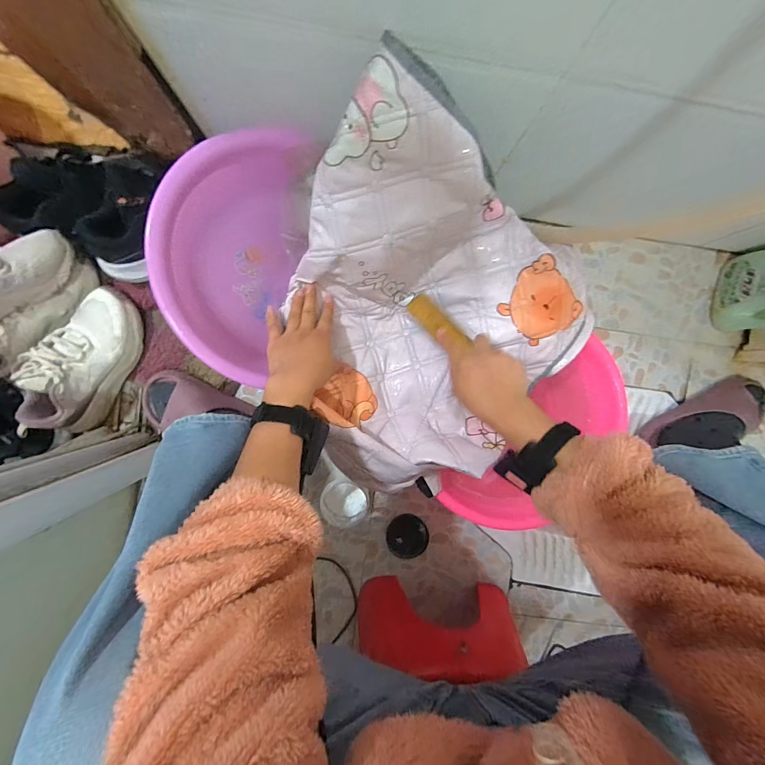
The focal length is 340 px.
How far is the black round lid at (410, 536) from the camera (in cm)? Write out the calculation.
Opposite edges: (406, 513), (406, 559)
Actual size across the line of sight ≈ 9.3 cm
Apparent size = 559 − 513 = 46 px
Distance from the camera = focal length × actual size ÷ apparent size = 340 × 9.3 ÷ 46 = 68.7 cm
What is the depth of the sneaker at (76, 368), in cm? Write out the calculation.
Opposite edges: (20, 426), (141, 316)
Actual size across the line of sight ≈ 26.7 cm
Apparent size = √((141 − 20)² + (426 − 316)²) = 164 px
Distance from the camera = focal length × actual size ÷ apparent size = 340 × 26.7 ÷ 164 = 55.4 cm
